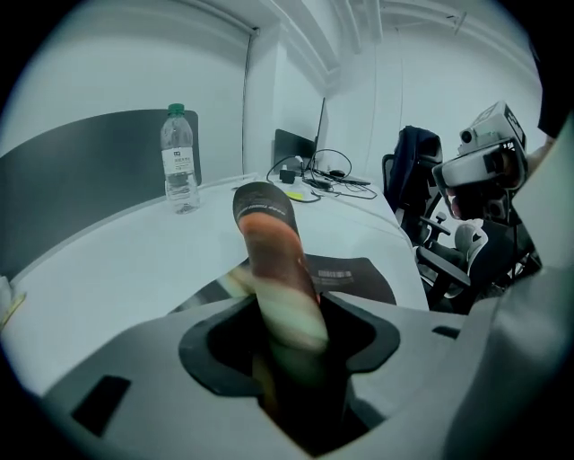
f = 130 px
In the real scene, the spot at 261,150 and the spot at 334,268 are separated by 81.2 cm, point to point.
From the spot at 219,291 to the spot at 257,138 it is 85.6 cm.
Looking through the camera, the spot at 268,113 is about 62.2 cm away.
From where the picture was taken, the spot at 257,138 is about 71.8 cm away.
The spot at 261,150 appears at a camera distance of 74.0 cm.
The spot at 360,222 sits 28.4 cm from the camera.
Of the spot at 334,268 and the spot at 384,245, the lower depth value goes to the spot at 334,268.
